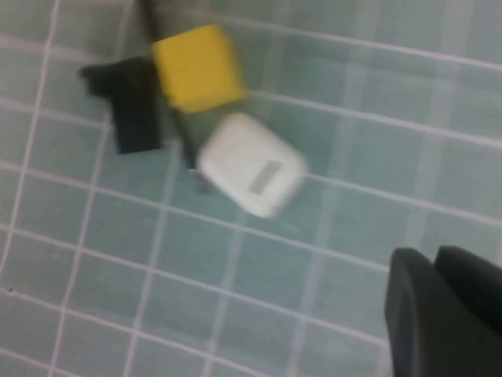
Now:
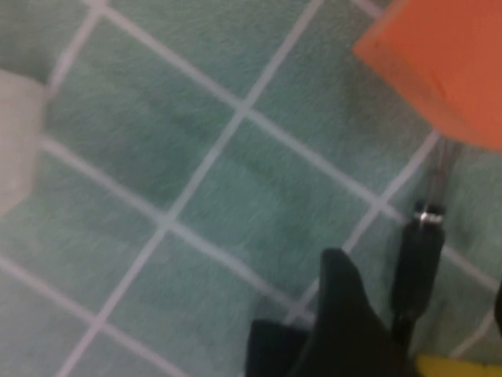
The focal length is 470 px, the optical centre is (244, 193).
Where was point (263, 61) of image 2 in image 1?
out of view
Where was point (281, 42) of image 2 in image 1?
out of view
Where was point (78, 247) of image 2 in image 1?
[33, 75]
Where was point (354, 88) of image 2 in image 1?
out of view
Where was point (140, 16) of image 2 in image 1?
out of view
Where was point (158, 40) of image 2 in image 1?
out of view
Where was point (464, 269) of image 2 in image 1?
on the gripper
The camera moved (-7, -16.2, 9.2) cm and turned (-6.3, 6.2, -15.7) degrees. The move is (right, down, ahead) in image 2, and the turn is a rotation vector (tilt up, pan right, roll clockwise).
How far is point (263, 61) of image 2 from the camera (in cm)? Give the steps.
Same point in image 1: out of view, so can't triangulate
Depth ≈ 17.1 cm
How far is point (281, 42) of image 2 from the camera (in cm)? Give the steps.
Same point in image 1: out of view, so can't triangulate
Depth ≈ 17.1 cm
